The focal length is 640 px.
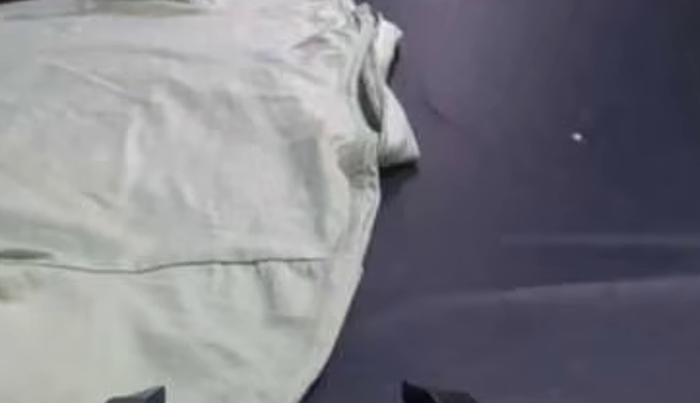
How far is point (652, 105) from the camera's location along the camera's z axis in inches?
18.21

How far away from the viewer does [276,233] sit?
1.121 ft

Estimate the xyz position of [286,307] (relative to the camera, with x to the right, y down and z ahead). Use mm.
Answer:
(-31, 50, 297)

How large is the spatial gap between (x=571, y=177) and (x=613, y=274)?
8.3 centimetres

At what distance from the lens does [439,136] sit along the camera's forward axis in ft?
1.418

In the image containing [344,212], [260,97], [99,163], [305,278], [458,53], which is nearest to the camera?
[305,278]

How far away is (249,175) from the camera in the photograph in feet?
1.277

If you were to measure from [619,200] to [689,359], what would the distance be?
113 millimetres

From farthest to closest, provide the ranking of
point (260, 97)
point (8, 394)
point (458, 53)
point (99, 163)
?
1. point (458, 53)
2. point (260, 97)
3. point (99, 163)
4. point (8, 394)

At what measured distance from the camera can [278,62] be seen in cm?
51.0

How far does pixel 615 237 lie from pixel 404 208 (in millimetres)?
108

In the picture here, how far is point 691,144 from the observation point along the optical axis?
1.391ft

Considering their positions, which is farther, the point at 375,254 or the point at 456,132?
the point at 456,132

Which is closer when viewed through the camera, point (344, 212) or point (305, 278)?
point (305, 278)

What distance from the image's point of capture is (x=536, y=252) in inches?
13.42

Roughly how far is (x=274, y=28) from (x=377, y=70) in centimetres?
14.0

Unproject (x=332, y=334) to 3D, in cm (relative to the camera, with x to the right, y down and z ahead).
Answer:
(-0.8, 5.9, 28.4)

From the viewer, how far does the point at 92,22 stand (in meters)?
0.600

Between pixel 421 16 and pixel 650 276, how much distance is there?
344 millimetres

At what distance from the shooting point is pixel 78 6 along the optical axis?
639mm

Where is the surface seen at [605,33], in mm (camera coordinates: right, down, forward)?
(202, -134, 560)

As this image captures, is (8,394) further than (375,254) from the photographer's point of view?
No

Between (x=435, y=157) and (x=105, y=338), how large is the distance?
22.9 cm
